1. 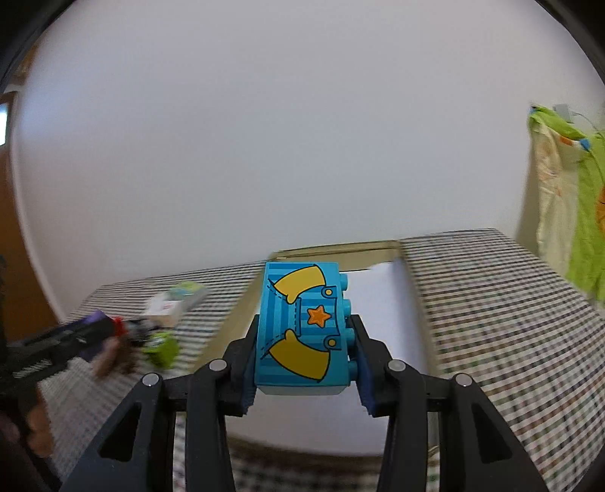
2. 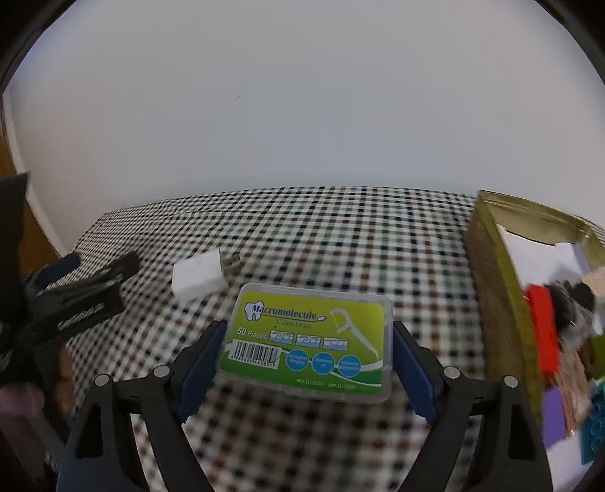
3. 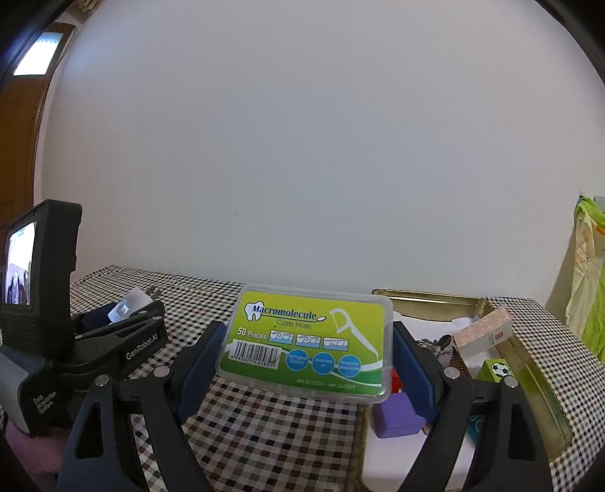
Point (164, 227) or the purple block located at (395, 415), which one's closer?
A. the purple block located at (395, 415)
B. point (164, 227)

A

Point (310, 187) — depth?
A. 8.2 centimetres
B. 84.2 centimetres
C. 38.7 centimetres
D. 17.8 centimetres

C

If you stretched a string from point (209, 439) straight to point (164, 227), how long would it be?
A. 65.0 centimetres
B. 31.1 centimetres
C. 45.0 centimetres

C

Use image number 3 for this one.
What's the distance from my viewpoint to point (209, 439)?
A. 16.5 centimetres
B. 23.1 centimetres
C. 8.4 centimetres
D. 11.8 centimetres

A

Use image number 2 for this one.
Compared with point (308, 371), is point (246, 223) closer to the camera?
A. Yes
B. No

B

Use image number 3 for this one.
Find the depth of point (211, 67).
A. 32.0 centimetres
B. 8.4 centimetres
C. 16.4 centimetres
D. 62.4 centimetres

A

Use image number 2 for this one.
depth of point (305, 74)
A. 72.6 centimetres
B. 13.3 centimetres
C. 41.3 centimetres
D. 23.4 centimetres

D

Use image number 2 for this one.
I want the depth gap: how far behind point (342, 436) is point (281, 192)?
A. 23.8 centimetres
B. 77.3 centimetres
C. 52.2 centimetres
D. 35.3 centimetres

A

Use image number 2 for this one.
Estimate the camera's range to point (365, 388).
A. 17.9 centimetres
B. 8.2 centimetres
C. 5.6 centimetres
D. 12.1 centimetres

B

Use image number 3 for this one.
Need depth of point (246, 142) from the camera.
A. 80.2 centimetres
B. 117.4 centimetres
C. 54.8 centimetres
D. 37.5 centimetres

D

